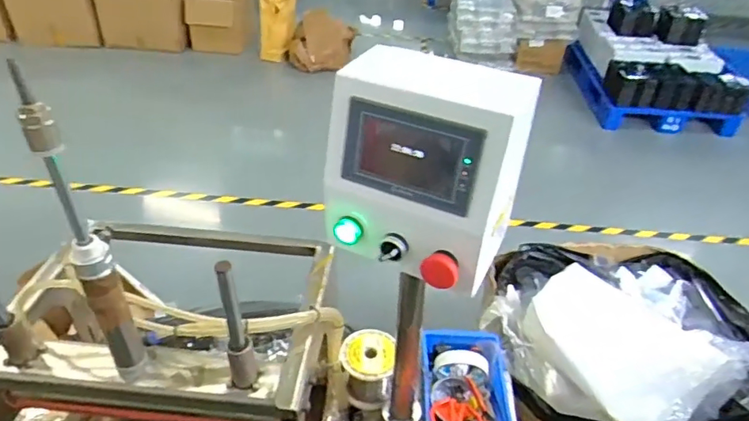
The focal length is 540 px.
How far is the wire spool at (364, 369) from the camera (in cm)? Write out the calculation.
Opposite edges: (367, 329), (367, 410)
Actual size ≈ 13.8 cm
Apparent size = 410 - 329 = 81 px
Distance = focal length · actual size / apparent size = 540 · 13.8 / 81 = 92.0 cm
